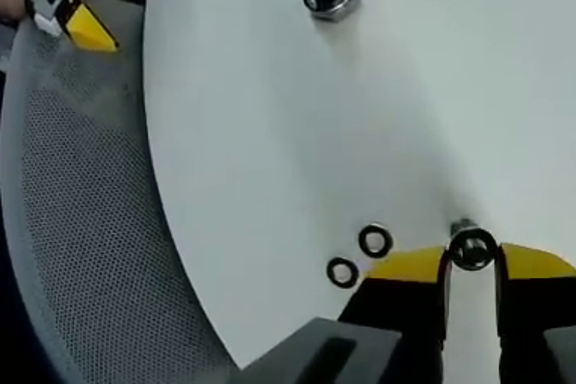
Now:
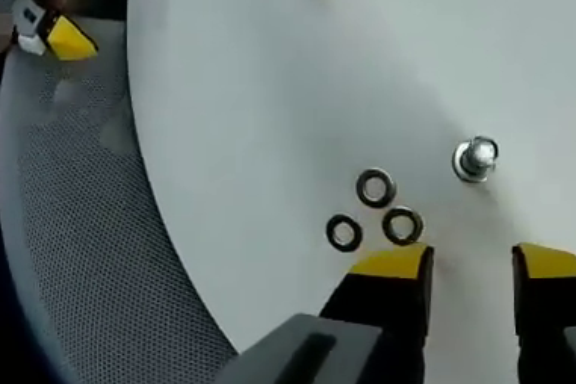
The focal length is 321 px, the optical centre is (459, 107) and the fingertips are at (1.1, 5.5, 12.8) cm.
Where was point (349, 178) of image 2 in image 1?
[351, 225]
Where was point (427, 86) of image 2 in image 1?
[442, 146]
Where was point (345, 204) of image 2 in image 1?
[345, 251]
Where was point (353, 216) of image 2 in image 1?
[351, 261]
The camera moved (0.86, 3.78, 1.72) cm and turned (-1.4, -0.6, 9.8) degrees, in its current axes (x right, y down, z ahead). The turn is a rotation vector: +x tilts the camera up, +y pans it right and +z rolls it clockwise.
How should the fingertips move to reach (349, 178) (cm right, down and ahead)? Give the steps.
Match in image 1: (351, 225)
Lens distortion: too large to triangulate
Depth by eye ≈ 14.8 cm
Right of the camera ≈ -5.4 cm
Down from the camera ≈ 3.5 cm
Offset = (right, down, depth) − fingertips = (-5.4, 3.5, 14.8) − (1.1, 5.5, 12.8) = (-6.5, -2.0, 2.0) cm
Is that point where the fingertips would close? no
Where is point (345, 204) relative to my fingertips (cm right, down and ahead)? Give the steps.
Match in image 1: (345, 251)
Lens distortion: too large to triangulate
Depth by eye ≈ 14.5 cm
Right of the camera ≈ -5.6 cm
Down from the camera ≈ 4.8 cm
Offset = (right, down, depth) − fingertips = (-5.6, 4.8, 14.5) − (1.1, 5.5, 12.8) = (-6.7, -0.7, 1.7) cm
Is that point where the fingertips would close? no
